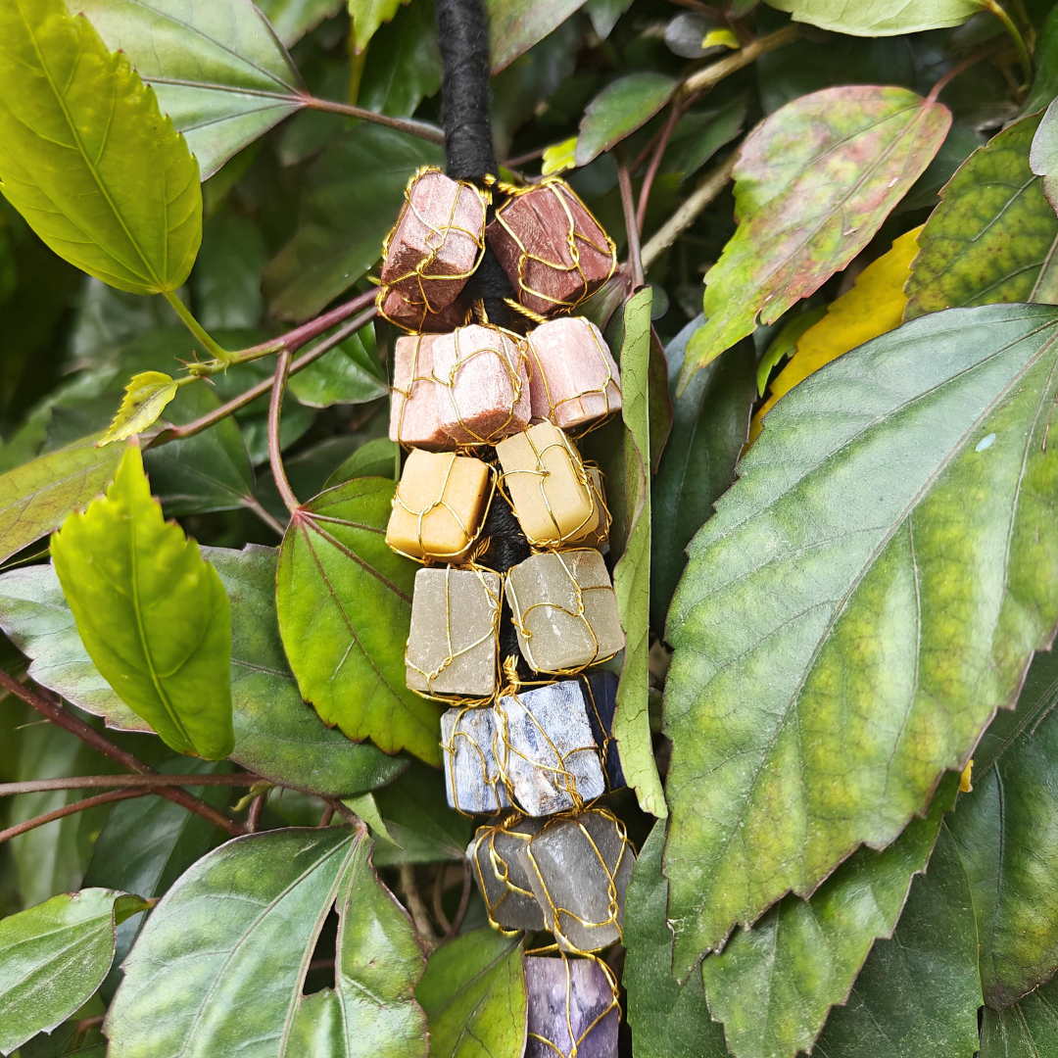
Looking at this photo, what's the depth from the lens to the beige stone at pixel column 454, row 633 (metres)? 0.188 metres.
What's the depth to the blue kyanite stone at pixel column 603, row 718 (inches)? 7.5 inches.
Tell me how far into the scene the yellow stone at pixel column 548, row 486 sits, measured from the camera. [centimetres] 18.5 centimetres.
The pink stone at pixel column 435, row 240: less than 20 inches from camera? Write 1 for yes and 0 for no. 1
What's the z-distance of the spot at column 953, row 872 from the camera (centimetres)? 17.5 centimetres.
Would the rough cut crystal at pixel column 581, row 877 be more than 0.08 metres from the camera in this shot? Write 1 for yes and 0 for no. 1
